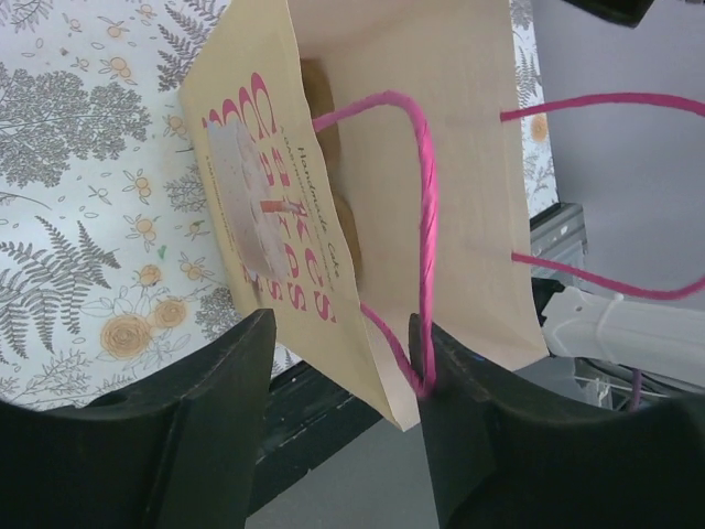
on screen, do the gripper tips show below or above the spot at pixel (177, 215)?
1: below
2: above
1
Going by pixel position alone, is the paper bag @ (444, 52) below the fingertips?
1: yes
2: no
2
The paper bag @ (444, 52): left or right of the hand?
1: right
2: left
1
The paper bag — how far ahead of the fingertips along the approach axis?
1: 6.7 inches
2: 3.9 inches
1
